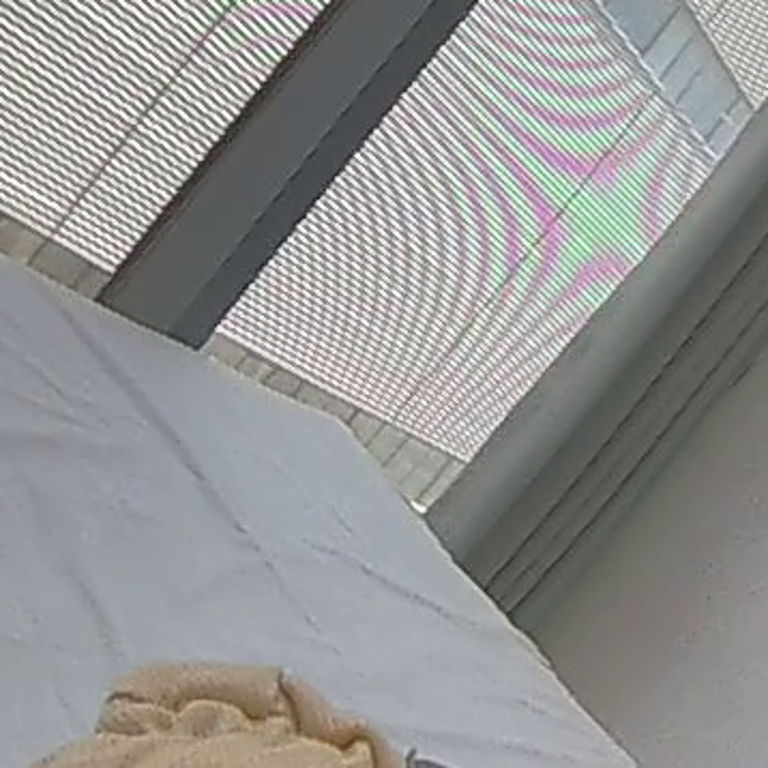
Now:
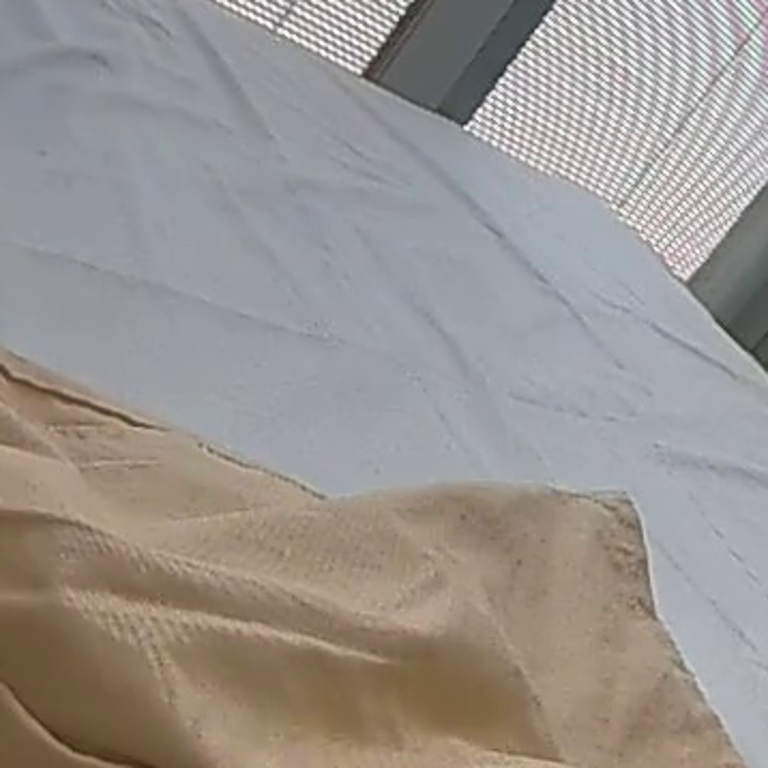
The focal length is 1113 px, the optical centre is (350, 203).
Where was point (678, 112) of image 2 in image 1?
[438, 322]
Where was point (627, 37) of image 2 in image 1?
[385, 249]
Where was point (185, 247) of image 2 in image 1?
out of view
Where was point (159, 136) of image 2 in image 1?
out of view
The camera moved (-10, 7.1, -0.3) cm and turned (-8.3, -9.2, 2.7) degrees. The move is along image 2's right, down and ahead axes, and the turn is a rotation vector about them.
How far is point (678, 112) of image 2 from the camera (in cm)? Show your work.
In image 1: (438, 322)
Lens distortion: too large to triangulate
Estimated depth ≈ 177.7 cm
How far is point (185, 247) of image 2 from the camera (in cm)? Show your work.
In image 1: out of view, so can't triangulate
Estimated depth ≈ 62.5 cm
